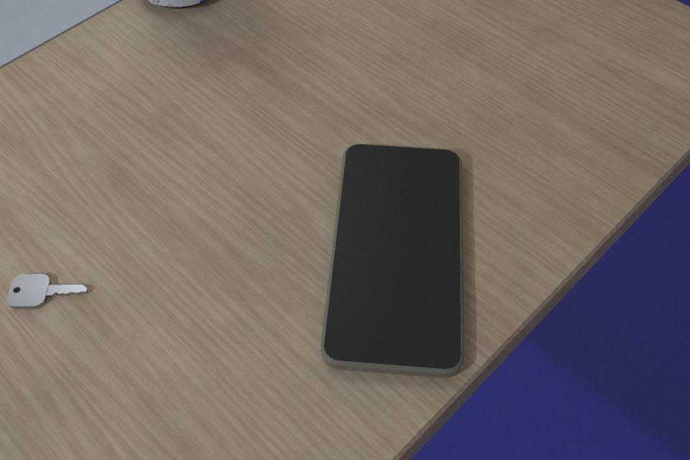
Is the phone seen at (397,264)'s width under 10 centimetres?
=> Yep
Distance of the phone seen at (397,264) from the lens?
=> About 41.0 centimetres
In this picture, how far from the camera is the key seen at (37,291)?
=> About 40.4 centimetres
